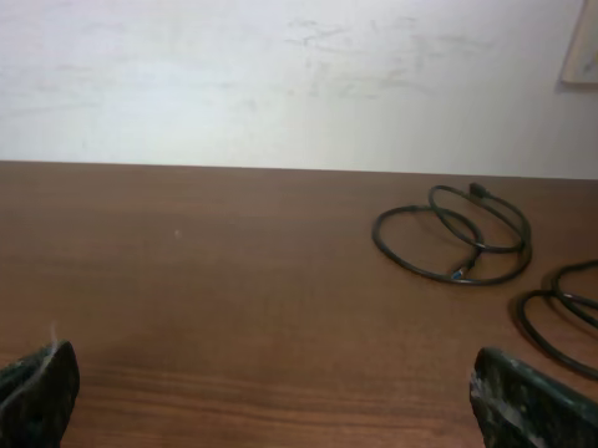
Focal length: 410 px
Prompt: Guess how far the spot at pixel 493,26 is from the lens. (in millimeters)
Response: 524 millimeters.

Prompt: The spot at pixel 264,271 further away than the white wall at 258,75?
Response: No.

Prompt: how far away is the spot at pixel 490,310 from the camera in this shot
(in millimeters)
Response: 367 millimeters.

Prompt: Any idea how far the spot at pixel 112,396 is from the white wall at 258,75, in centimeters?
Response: 44.0 centimeters.

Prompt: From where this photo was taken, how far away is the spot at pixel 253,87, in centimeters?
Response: 56.7 centimeters.

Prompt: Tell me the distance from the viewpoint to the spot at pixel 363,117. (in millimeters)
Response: 586 millimeters.

